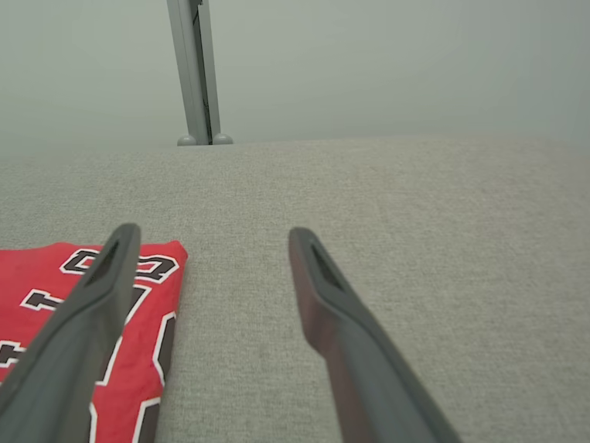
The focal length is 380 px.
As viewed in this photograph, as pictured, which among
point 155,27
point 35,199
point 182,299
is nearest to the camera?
point 182,299

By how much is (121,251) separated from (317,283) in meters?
0.047

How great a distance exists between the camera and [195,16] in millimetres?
594

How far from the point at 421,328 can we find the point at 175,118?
1.957 feet

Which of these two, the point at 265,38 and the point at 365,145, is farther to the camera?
the point at 265,38

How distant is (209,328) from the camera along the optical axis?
0.700 ft

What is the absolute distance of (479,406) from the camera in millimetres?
194

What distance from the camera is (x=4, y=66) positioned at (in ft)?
1.952

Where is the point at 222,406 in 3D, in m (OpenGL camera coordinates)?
(-0.035, -0.090, -0.181)

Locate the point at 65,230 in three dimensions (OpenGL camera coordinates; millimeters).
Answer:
(-183, -7, -276)

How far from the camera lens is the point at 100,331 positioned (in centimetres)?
7.2

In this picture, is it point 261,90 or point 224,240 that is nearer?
point 224,240

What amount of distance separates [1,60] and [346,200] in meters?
0.684

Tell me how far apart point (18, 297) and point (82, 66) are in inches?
22.83

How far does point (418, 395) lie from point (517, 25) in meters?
0.715

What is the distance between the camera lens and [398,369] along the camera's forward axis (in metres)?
0.072

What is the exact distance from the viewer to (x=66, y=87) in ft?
2.059

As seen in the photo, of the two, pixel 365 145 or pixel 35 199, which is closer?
pixel 35 199

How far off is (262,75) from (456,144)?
35.7 centimetres

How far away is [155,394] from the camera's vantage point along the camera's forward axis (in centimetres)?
16.9

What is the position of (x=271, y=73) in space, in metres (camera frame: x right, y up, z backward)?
(-0.042, 0.253, -0.648)

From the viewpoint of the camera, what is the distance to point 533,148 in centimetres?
42.6

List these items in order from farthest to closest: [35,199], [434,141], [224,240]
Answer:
[434,141]
[35,199]
[224,240]
